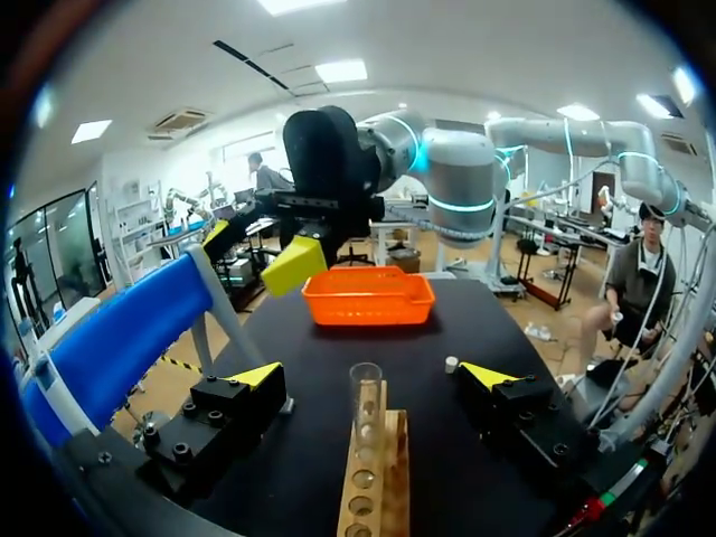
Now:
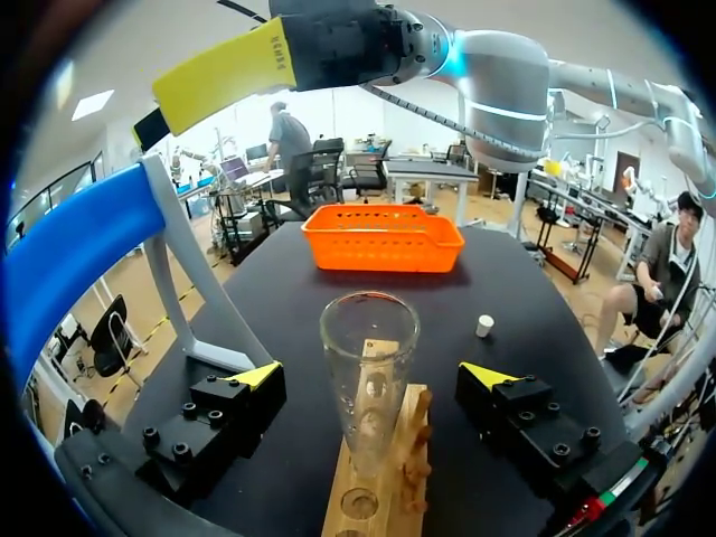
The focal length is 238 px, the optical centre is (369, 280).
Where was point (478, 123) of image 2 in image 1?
[438, 217]
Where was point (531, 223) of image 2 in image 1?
[512, 256]
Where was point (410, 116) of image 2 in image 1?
hidden
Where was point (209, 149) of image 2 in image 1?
[199, 192]
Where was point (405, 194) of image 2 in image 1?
[388, 238]
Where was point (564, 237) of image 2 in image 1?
[544, 266]
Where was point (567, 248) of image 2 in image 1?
[548, 277]
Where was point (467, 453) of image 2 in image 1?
[439, 457]
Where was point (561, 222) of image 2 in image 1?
[540, 251]
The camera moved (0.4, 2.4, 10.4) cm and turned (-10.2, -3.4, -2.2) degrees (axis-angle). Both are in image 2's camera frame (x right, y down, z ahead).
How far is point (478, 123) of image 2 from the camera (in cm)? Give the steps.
In image 1: (438, 217)
Lens distortion: too large to triangulate
Estimated depth ~ 19.5 cm
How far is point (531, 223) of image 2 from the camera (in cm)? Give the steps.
In image 1: (512, 256)
Lens distortion: too large to triangulate
Estimated depth ~ 291.8 cm
